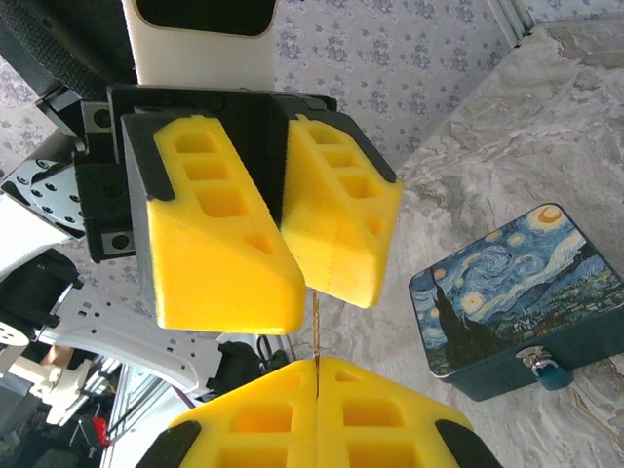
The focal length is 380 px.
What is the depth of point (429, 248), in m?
0.558
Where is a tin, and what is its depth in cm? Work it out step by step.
Location: (508, 283)
Edges: (479, 239), (562, 388)
Size in pixels = sqrt((562 - 479)**2 + (388 - 239)**2) = 171 px
Physical size ~ 15.5 cm
Distance = focal length * physical size / size in pixels = 380 * 15.5 / 171 = 34.4 cm
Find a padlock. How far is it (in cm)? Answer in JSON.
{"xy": [544, 369], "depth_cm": 32.3}
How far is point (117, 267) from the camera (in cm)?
72.1
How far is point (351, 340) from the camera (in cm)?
56.0
